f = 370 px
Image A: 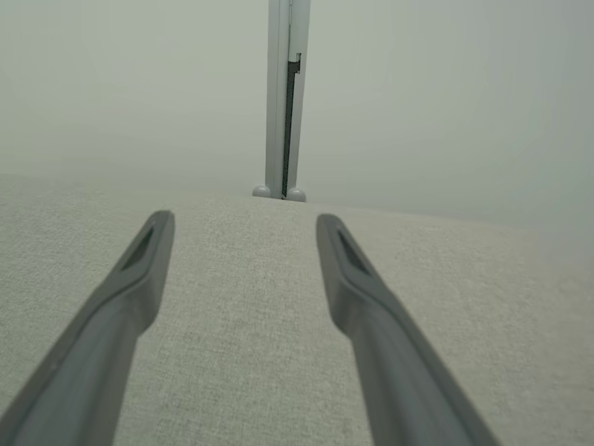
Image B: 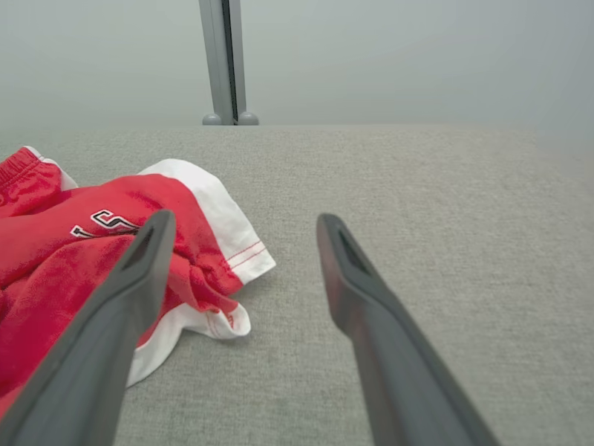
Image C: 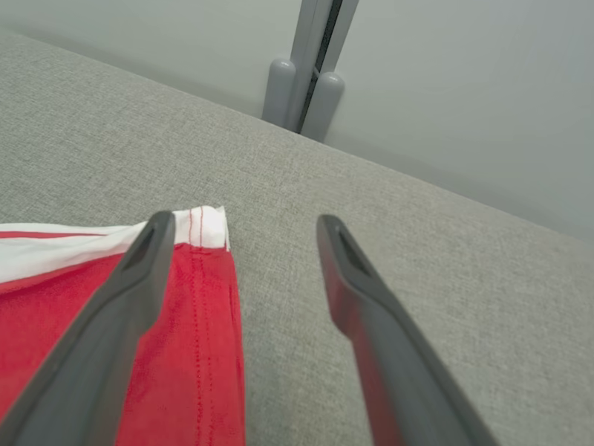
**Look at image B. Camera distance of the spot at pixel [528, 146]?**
approx. 37.1 centimeters

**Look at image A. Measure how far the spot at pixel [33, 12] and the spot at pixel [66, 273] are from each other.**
approx. 65.4 centimeters

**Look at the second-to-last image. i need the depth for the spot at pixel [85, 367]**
approx. 5.9 centimeters

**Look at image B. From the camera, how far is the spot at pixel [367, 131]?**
approx. 39.0 centimeters

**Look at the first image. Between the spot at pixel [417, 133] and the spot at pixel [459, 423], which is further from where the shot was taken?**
the spot at pixel [417, 133]

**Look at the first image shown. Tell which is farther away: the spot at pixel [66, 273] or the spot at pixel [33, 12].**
the spot at pixel [33, 12]

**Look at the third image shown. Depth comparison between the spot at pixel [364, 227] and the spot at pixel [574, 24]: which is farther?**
the spot at pixel [574, 24]

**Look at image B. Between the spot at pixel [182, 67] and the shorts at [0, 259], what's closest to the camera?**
the shorts at [0, 259]

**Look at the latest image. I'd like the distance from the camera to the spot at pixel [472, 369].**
approx. 19.4 centimeters

